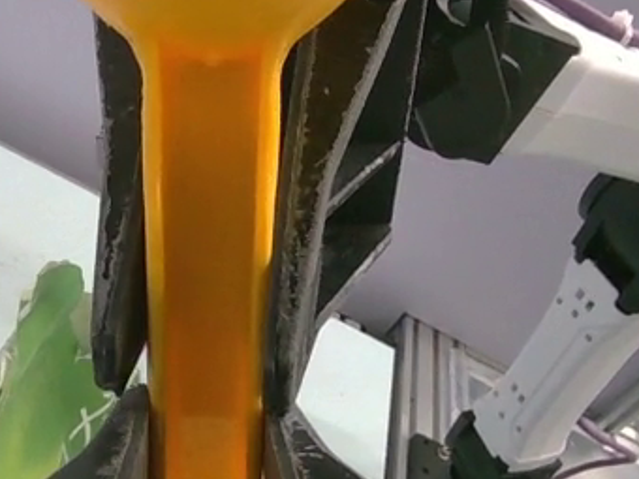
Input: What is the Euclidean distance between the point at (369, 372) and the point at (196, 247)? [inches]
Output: Approx. 29.4 inches.
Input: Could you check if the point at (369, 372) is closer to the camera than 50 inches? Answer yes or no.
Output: Yes.
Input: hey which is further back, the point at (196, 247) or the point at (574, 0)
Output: The point at (574, 0).
